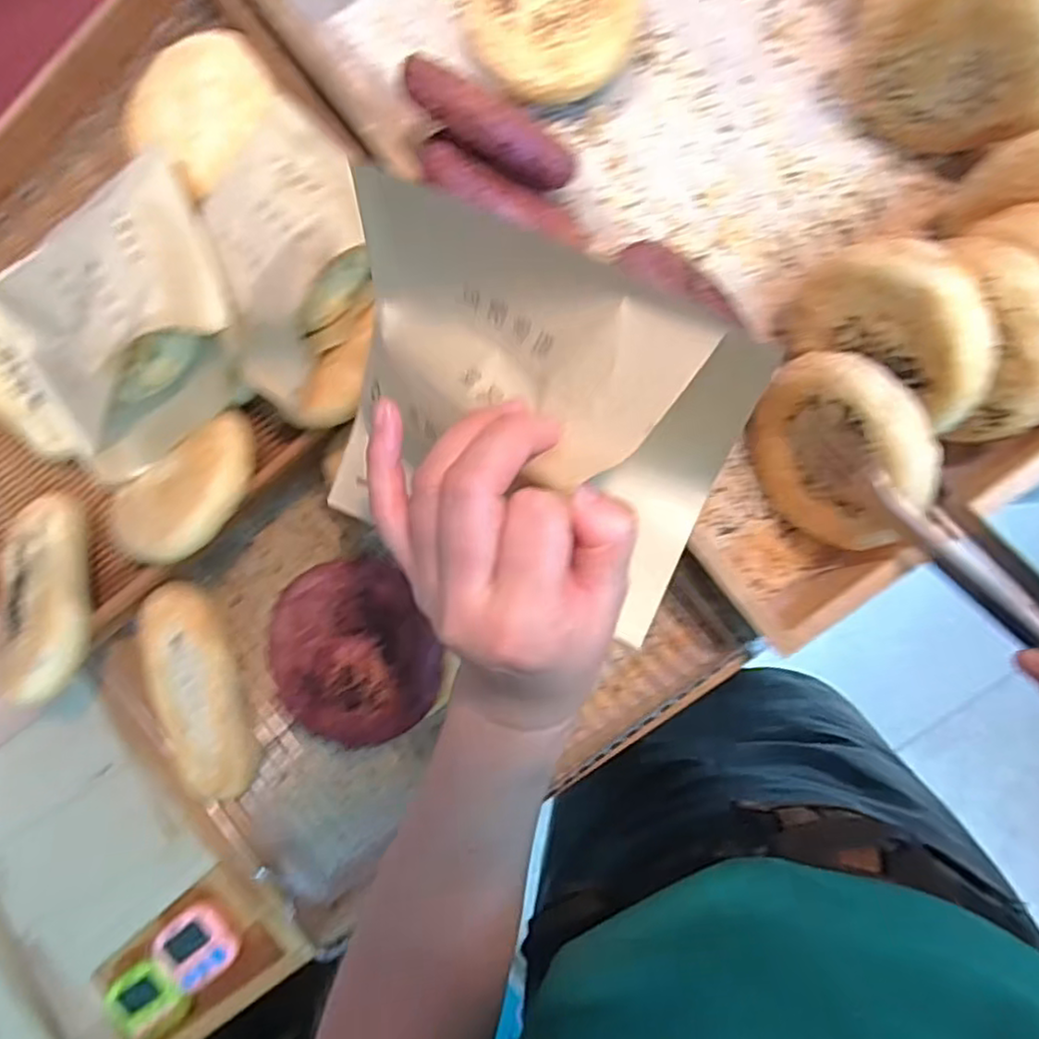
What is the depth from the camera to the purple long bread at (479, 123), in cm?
40.7
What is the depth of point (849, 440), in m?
0.400
